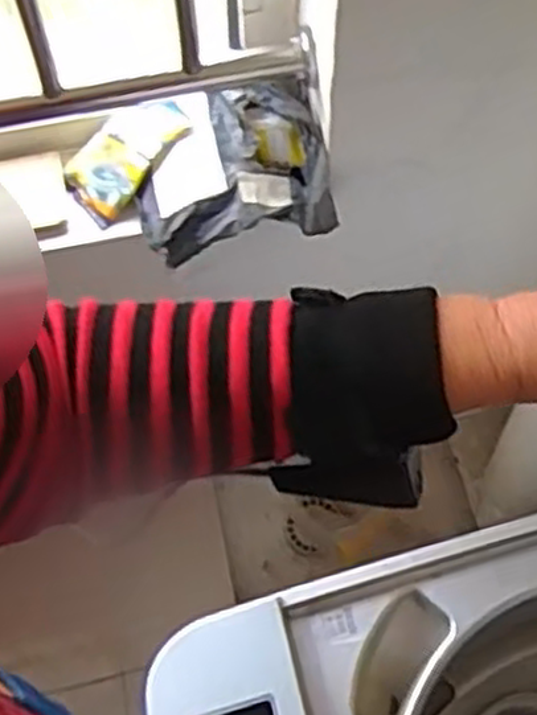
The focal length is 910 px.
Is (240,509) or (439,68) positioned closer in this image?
(439,68)

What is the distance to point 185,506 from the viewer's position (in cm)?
164.2

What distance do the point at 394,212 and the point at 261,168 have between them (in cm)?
14.5

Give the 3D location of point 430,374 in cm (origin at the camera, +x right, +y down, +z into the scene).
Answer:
(6.9, 0.6, 39.1)

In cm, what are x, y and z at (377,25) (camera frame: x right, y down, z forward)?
(9.8, -29.7, 78.4)

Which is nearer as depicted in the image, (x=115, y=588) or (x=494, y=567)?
(x=494, y=567)

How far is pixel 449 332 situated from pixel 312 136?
0.572m

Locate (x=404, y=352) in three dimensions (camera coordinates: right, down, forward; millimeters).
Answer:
(58, -3, 391)

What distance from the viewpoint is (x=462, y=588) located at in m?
0.603

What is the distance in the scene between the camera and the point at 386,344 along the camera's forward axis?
0.394m

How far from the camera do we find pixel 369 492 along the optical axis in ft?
1.470

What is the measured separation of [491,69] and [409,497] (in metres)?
0.517

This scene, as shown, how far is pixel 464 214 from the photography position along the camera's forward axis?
3.024 ft

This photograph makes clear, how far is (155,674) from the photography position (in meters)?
0.598

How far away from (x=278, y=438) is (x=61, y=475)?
0.327ft

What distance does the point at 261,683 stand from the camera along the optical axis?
1.919 feet

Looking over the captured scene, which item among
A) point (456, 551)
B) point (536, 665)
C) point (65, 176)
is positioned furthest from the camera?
point (65, 176)

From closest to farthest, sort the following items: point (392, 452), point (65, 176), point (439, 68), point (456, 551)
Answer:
point (392, 452) → point (456, 551) → point (439, 68) → point (65, 176)

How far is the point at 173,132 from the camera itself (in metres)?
0.934

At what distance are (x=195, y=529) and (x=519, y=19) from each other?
3.620ft

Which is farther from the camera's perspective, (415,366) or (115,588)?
(115,588)

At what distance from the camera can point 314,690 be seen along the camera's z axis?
0.597m

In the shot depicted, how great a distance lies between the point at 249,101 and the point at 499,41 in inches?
10.48
